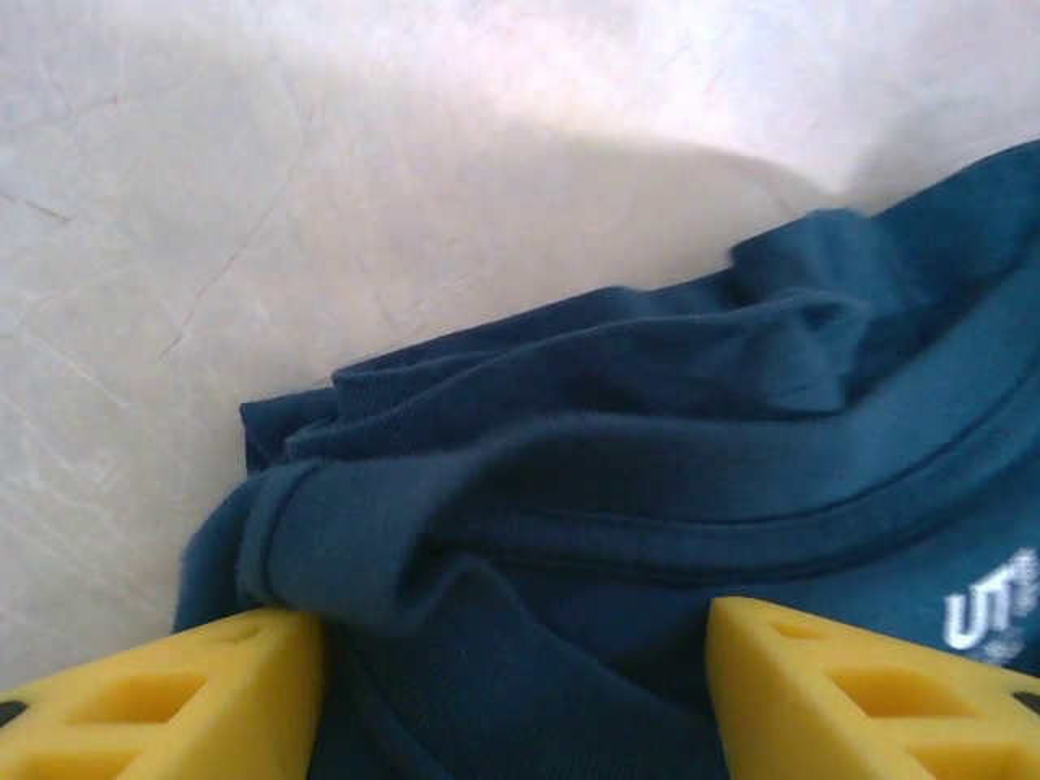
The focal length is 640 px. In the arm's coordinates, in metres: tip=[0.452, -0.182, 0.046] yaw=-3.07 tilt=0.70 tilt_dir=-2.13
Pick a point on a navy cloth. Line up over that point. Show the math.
Navy cloth: at (514, 504)
Spot straight below the gripper: (516, 633)
Offset right in the image ≈ -0.004 m
Offset up in the image ≈ 0.019 m
Image right, in the arm's axes = (cos(yaw), sin(yaw)) = (cos(-3.07), sin(-3.07)) = (-0.997, -0.072)
Image up, in the arm's axes = (-sin(yaw), cos(yaw)) = (0.072, -0.997)
Move = offset right × image right + offset up × image up = -0.004 × (-0.997, -0.072) + 0.019 × (0.072, -0.997) = (0.005, -0.019) m
New position = tip + move = (0.452, -0.182) + (0.005, -0.019) = (0.457, -0.201) m
Length of the move = √(0.005² + (-0.019)²) = 0.01965 m
Already lined up (within 0.02 m)? 0.01965 < 0.02, so yes
